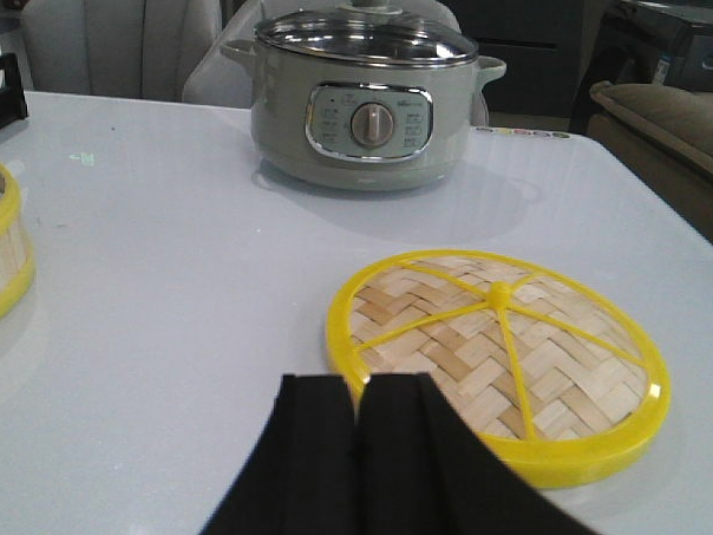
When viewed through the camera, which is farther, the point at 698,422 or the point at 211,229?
the point at 211,229

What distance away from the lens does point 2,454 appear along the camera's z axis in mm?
297

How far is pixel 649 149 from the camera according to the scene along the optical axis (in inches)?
53.81

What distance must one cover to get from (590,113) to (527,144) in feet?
3.494

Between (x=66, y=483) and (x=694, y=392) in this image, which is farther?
(x=694, y=392)

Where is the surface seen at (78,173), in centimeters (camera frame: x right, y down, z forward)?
(-28.9, -9.8, 60.6)

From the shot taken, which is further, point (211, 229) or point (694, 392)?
point (211, 229)

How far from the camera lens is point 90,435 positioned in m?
0.313

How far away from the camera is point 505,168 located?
2.395 feet

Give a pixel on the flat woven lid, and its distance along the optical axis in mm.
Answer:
(503, 351), 351 mm

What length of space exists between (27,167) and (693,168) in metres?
1.200

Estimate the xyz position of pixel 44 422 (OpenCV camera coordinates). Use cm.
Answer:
(-17.0, 8.4, 31.8)

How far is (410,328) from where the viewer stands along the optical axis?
368mm

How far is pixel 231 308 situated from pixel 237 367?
66mm

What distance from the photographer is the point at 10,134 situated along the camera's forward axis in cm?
68.3

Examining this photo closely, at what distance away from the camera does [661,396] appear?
1.168ft

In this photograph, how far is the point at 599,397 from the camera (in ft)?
1.109

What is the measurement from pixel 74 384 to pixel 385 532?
316 millimetres
